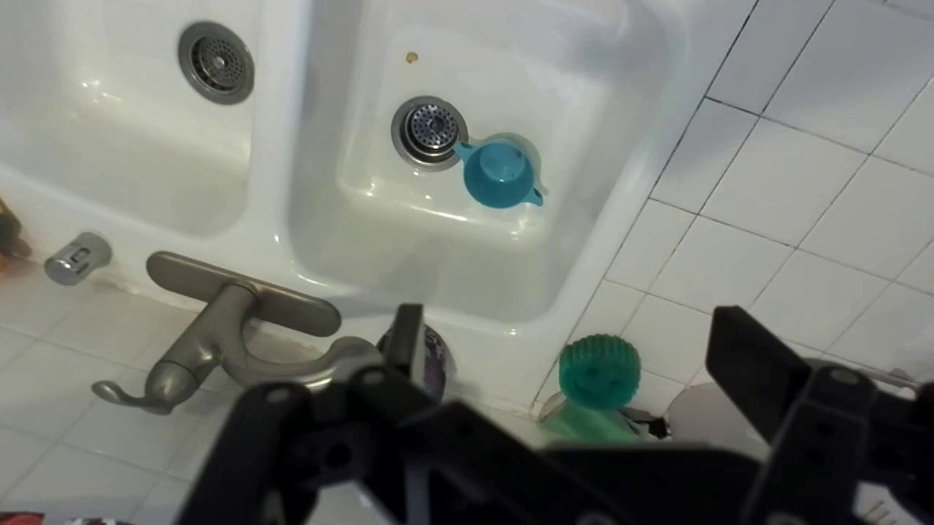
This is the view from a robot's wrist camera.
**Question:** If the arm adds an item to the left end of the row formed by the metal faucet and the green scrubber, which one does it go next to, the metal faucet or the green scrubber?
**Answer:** the metal faucet

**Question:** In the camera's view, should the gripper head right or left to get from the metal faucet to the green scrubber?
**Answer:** right

